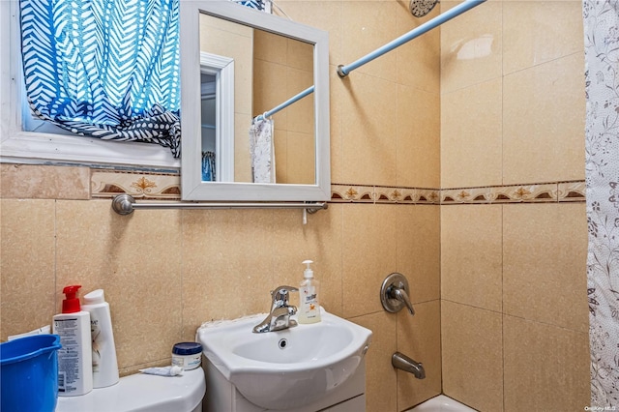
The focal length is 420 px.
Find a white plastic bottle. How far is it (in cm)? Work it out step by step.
Position in the image: (73, 346)
Opposite edges: (71, 286), (75, 396)
Size in pixels = sqrt((75 - 71)^2 + (396 - 286)^2) = 110 px
True size: about 24.0 cm
Depth = focal length * true size / size in pixels = 420 * 24.0 / 110 = 91.6 cm
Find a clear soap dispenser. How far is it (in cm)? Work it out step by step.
Position in the image: (309, 297)
Opposite edges: (309, 260), (309, 322)
Size in pixels = 322 - 260 = 62 px
True size: about 17.9 cm
Depth = focal length * true size / size in pixels = 420 * 17.9 / 62 = 121.3 cm
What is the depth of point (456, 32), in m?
1.672
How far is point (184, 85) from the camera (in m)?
1.112
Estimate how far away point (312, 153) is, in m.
1.351
